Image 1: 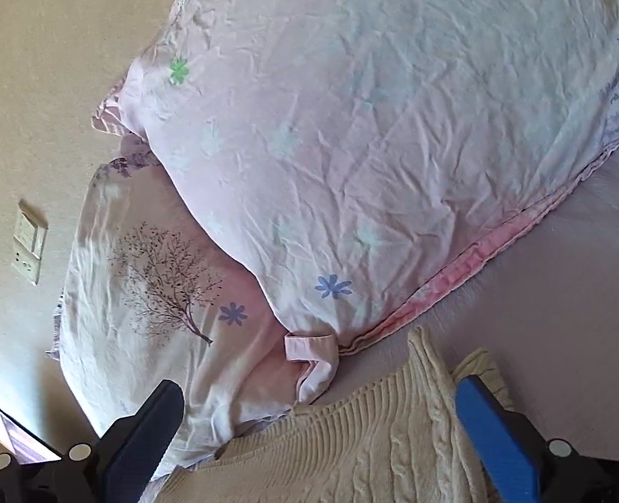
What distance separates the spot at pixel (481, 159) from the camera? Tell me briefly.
Looks like 16.2 cm.
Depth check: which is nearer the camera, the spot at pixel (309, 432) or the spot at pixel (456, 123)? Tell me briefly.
The spot at pixel (456, 123) is closer to the camera.
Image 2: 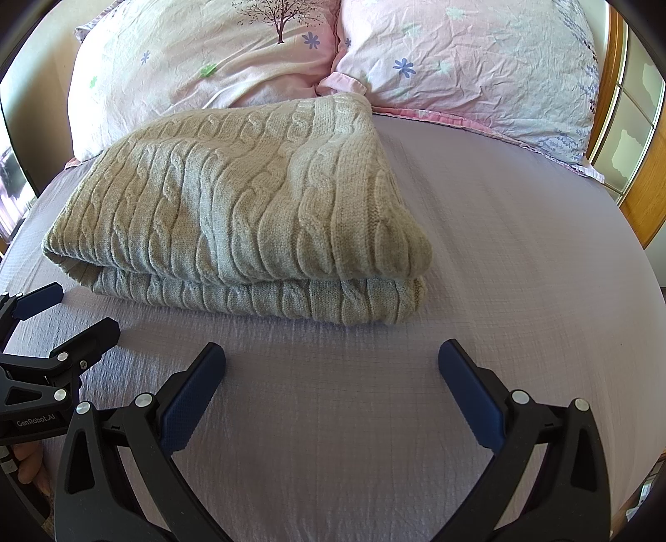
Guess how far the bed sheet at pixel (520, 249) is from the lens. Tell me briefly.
13.5 cm.
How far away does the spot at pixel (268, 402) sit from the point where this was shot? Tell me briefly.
About 9.4 cm.
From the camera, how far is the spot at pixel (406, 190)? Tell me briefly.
16.9 cm.
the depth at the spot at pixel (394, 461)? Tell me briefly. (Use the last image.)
7.8 cm, roughly.
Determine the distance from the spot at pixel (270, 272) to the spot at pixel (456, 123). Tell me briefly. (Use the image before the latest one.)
Estimated: 15.9 cm.
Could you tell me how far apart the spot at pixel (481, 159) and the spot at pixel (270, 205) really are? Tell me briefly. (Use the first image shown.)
They're about 13.1 cm apart.
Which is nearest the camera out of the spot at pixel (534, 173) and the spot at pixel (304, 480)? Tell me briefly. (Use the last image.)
The spot at pixel (304, 480) is nearer the lens.
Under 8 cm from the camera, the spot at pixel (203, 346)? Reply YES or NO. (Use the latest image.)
NO
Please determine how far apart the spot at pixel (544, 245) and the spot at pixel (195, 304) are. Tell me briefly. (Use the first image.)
approx 29.4 cm
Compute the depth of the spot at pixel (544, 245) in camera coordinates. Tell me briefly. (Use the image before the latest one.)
17.1 cm, roughly.
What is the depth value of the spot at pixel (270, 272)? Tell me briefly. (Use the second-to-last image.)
The spot at pixel (270, 272) sits about 23.5 cm away.
